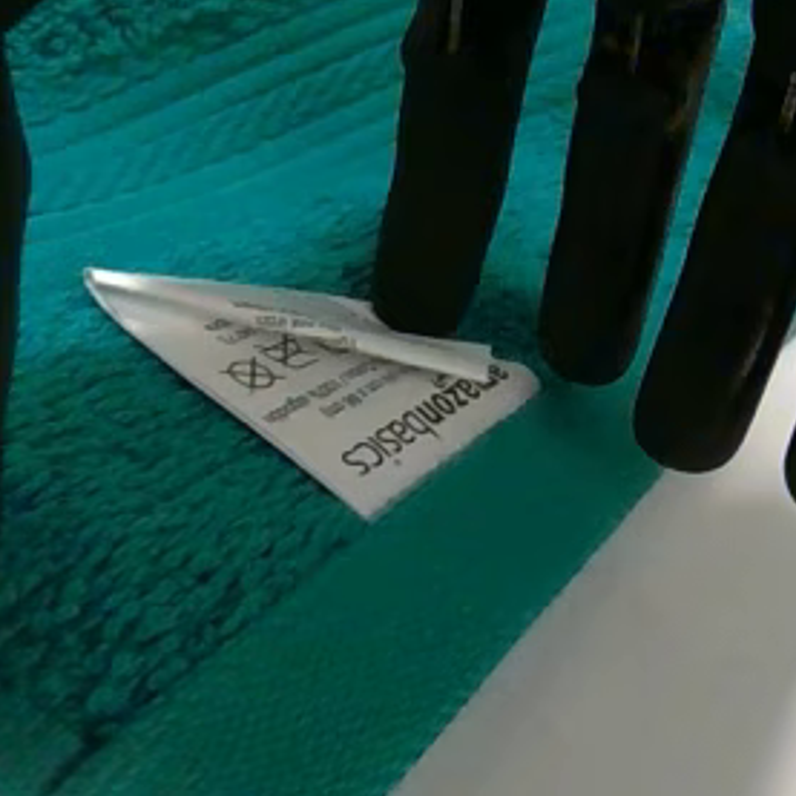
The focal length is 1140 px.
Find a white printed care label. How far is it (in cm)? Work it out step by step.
Location: (369, 403)
Edges: (113, 317), (463, 448)
Span in pixels = sqrt((463 - 113)^2 + (448 - 317)^2) = 374 px
True span ≈ 4.5 cm
Distance = focal length * true span / span in pixels = 1140 * 4.5 / 374 = 13.7 cm
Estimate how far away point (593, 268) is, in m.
0.147
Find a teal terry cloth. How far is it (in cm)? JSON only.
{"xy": [208, 668], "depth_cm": 10.7}
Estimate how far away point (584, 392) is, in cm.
16.2
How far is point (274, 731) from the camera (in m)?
0.106
